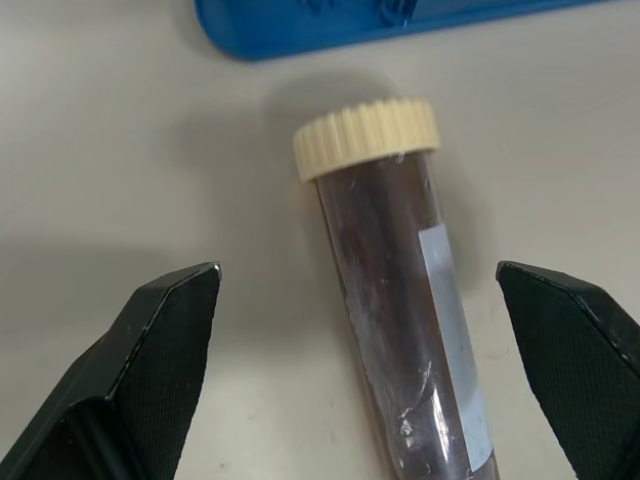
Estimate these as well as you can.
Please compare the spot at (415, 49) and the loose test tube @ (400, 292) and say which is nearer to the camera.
The loose test tube @ (400, 292) is closer.
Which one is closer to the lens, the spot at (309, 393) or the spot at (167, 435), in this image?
The spot at (167, 435) is in front.
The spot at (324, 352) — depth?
Somewhere near 116 mm.
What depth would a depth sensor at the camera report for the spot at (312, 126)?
The camera is 97 mm from the spot at (312, 126).
